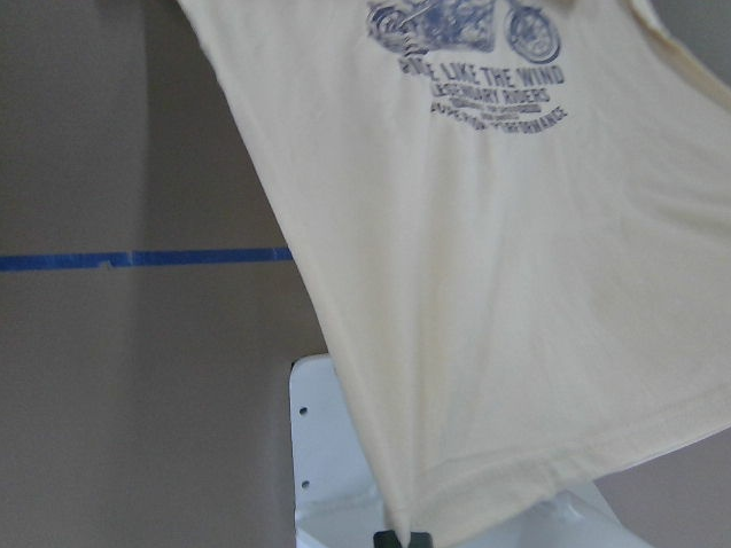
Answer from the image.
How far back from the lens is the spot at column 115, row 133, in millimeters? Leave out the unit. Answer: 350
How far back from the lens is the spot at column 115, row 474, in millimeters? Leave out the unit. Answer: 358
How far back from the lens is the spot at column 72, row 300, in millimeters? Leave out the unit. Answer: 342
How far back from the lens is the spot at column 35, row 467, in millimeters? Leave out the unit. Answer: 342
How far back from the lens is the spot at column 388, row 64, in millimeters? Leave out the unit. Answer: 368
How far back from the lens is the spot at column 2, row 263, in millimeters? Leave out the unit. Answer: 333
